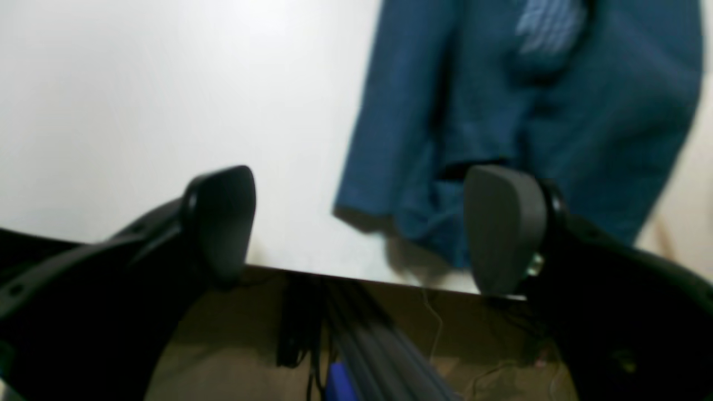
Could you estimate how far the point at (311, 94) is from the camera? 173 mm
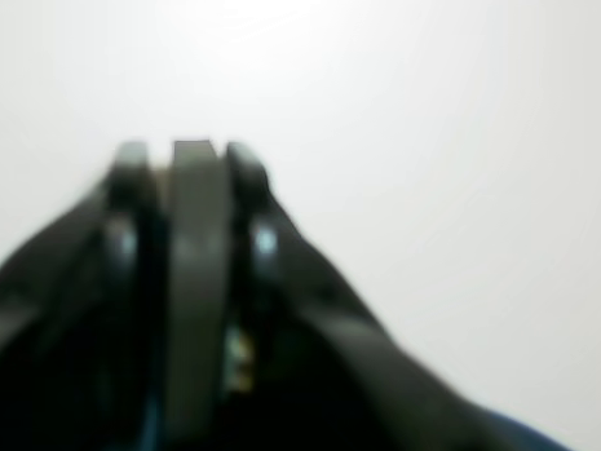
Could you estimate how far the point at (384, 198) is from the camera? 142 mm
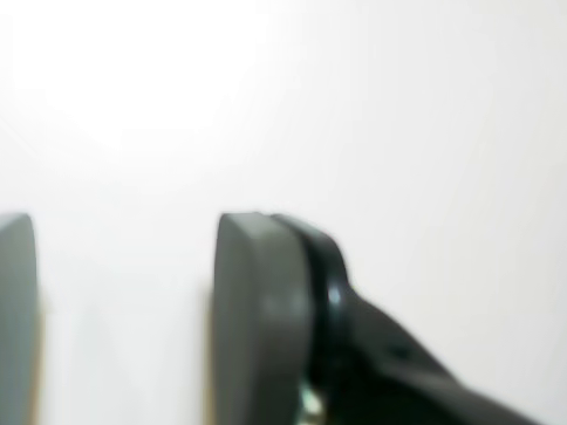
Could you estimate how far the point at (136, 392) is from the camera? 131 mm
